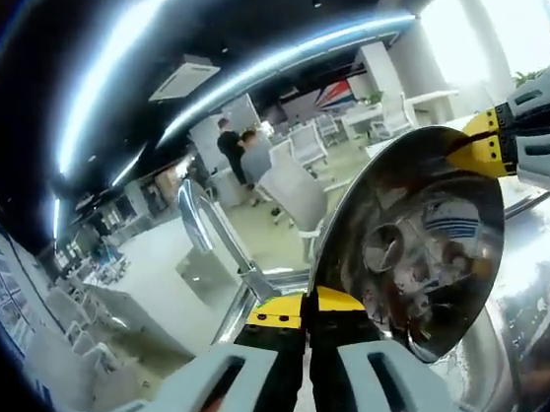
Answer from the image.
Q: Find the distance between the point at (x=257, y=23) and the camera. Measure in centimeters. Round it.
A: Roughly 215 centimeters.
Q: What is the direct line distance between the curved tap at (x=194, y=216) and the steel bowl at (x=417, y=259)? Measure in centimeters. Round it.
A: ~22 centimeters
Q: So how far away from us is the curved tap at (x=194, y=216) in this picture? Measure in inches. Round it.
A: 9 inches from the camera.
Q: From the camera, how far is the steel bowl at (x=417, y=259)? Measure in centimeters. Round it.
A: Approximately 14 centimeters.
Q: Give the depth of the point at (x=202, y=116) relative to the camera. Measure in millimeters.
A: Roughly 4482 millimeters from the viewpoint.
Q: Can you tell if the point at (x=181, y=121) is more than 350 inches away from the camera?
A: nope
